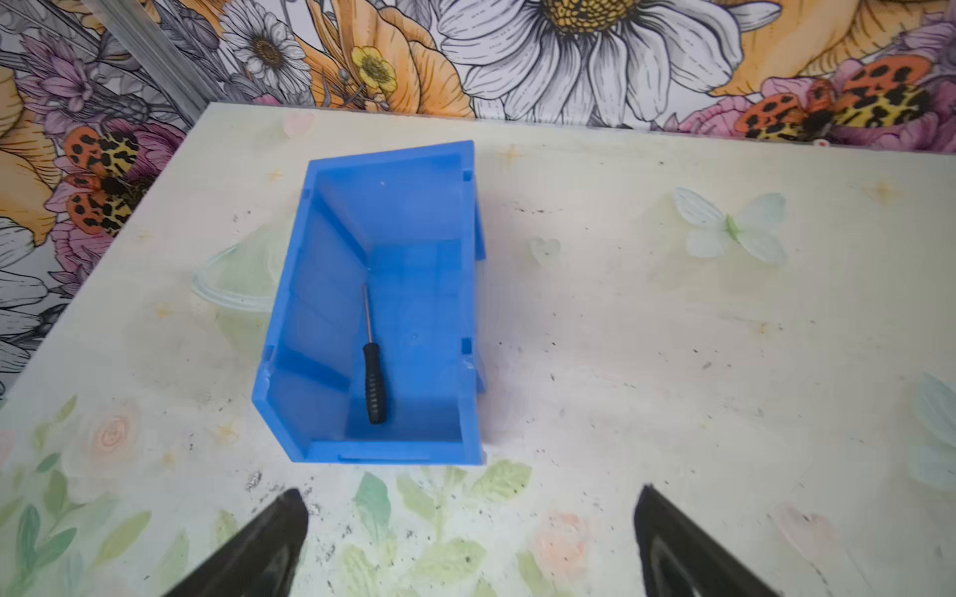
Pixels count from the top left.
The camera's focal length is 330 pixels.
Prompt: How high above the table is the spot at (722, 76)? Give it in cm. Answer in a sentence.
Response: It's 4.8 cm up.

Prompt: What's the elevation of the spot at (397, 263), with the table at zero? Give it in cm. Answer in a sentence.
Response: Its height is 0.0 cm.

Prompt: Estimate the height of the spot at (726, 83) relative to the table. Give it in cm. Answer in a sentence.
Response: It's 4.0 cm up.

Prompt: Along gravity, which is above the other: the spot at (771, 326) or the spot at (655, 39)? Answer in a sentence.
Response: The spot at (655, 39) is higher.

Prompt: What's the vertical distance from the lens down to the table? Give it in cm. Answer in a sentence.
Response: It's 31.7 cm up.

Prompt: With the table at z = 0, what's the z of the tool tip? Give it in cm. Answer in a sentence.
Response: The tips are 21.1 cm up.

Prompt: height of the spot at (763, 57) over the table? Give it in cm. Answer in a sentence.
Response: It's 6.7 cm up.

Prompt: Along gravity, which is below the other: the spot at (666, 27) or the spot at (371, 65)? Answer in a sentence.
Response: The spot at (371, 65) is lower.

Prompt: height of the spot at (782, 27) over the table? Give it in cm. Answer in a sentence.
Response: Its height is 9.0 cm.

